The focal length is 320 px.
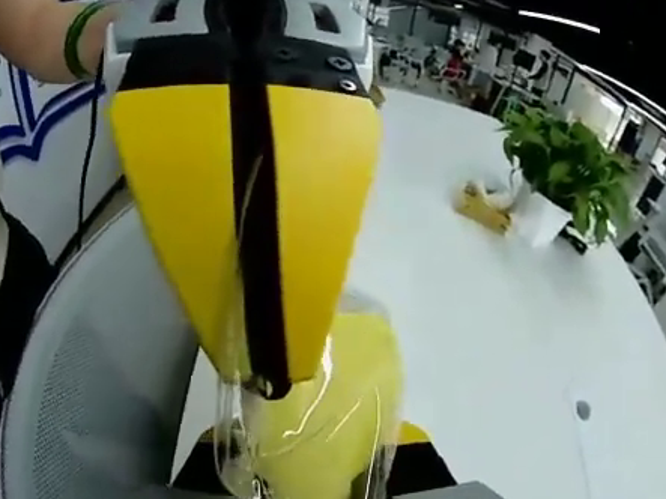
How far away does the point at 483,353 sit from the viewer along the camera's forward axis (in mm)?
421

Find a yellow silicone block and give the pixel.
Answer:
(360, 397)

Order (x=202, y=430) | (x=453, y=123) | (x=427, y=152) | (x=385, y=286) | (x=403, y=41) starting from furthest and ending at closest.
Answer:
(x=403, y=41), (x=453, y=123), (x=427, y=152), (x=385, y=286), (x=202, y=430)

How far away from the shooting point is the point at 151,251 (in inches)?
13.06

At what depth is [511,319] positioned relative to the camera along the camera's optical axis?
48.1cm

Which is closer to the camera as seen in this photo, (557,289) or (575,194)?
(575,194)

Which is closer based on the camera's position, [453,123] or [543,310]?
[543,310]

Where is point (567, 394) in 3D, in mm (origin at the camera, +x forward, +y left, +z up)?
(376, -395, -227)

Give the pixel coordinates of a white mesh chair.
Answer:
(80, 400)

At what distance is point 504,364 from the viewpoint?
16.19 inches

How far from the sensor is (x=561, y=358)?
430 millimetres

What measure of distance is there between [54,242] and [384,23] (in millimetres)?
6095

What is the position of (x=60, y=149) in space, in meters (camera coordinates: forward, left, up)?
(1.241, 1.528, 0.619)

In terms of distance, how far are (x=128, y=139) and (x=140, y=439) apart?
1.184ft

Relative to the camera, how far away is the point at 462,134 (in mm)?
1198

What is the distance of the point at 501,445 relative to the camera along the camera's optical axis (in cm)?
31.4

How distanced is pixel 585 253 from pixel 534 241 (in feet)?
0.846

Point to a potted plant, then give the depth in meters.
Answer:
(569, 167), 0.491 meters

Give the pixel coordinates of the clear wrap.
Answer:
(233, 438)

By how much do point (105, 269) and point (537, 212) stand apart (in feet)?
2.583

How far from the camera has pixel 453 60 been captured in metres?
4.844
